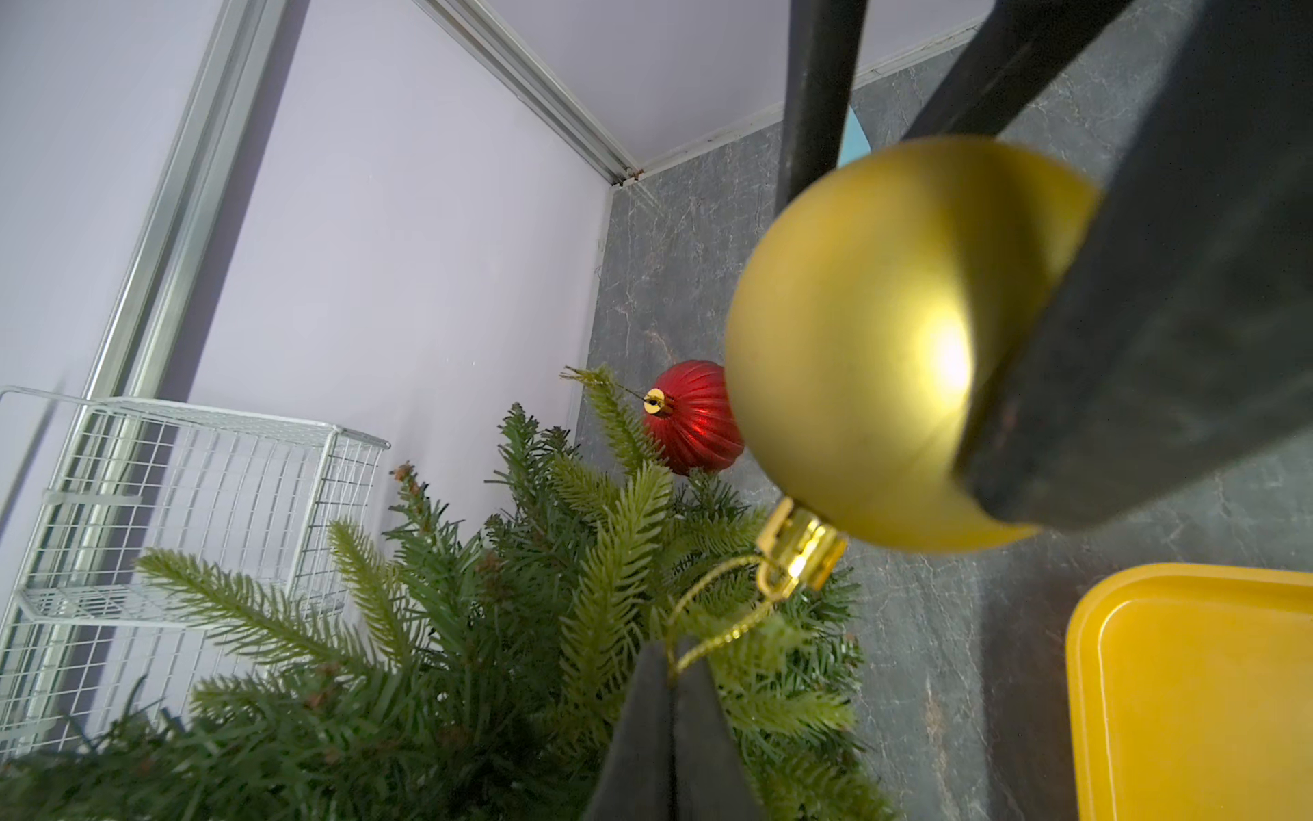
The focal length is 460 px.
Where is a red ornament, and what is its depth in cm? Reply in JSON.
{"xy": [686, 403], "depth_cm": 21.9}
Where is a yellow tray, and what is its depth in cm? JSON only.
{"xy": [1187, 640], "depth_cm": 26.0}
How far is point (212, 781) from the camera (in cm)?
11.5
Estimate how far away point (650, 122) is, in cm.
60.9
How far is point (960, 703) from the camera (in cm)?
31.2
